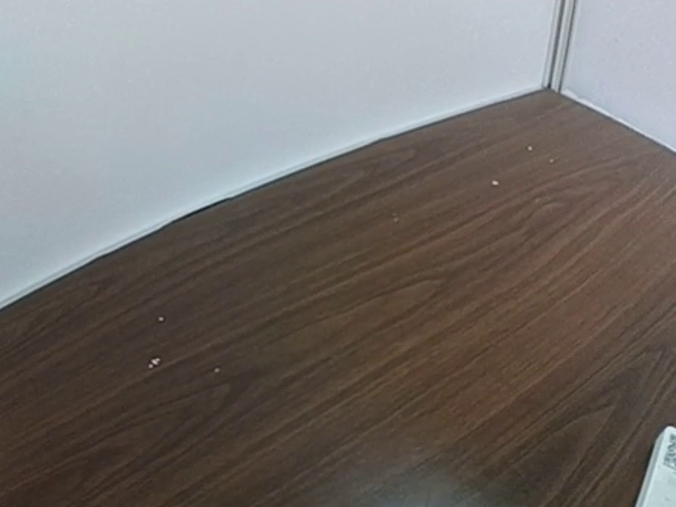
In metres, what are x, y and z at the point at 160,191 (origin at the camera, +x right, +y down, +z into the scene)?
(-0.195, -0.070, 0.543)

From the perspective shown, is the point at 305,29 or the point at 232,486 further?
the point at 305,29

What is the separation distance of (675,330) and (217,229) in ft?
1.509

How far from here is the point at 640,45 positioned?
67.4 cm

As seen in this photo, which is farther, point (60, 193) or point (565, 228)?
point (565, 228)

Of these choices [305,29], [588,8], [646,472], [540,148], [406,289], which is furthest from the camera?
[588,8]

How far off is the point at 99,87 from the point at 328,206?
0.268 m

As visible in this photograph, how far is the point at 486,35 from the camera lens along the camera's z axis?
70.2cm

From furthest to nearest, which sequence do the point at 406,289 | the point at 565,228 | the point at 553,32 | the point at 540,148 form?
1. the point at 553,32
2. the point at 540,148
3. the point at 565,228
4. the point at 406,289

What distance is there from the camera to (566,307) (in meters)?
0.421

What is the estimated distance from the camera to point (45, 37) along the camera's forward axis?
0.396 metres

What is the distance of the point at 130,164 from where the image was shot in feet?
1.666

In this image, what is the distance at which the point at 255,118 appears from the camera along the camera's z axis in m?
0.569

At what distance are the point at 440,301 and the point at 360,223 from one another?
13.1cm

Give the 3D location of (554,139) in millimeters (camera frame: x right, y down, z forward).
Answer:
(296, -163, 659)

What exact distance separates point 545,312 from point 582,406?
0.325ft

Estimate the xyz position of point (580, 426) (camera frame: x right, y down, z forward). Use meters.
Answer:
(0.176, 0.123, 0.329)

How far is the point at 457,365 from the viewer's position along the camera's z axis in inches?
14.97

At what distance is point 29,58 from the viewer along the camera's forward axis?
0.397 metres

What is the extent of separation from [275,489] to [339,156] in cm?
42.3

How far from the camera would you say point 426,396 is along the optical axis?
36.1cm

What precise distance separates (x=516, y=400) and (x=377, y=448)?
110 mm

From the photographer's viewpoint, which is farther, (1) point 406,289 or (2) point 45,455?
(1) point 406,289
